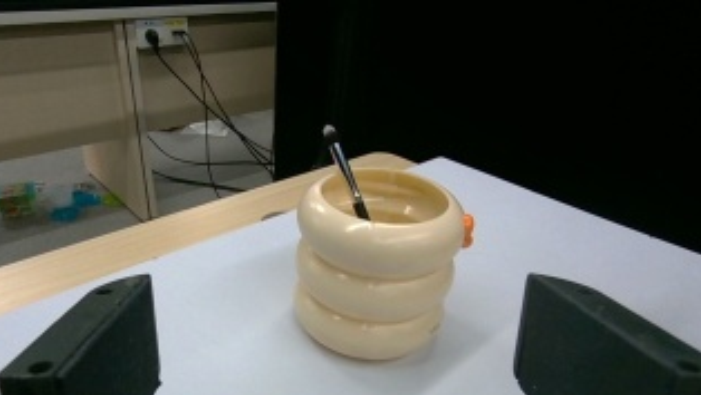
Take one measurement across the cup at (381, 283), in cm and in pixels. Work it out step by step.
True size: about 12.4 cm
Endpoints: (378, 357), (387, 169)
Apparent size = sqrt((387 - 378)^2 + (357 - 169)^2) = 188 px
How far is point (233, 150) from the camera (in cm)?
238.6
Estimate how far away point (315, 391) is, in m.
0.290
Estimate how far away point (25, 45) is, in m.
1.306
